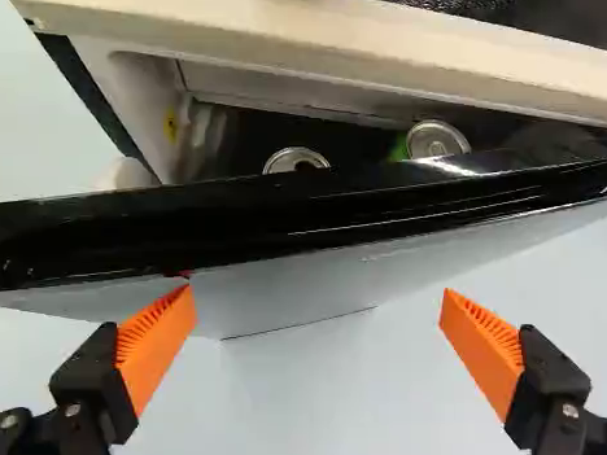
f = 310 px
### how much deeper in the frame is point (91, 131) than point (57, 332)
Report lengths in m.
0.226

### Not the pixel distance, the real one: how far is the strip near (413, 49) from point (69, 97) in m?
1.283

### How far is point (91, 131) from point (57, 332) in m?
0.625

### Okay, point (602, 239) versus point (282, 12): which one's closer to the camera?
point (282, 12)

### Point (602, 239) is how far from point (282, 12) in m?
1.492

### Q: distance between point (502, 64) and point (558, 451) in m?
0.214

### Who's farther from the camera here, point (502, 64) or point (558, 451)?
point (502, 64)

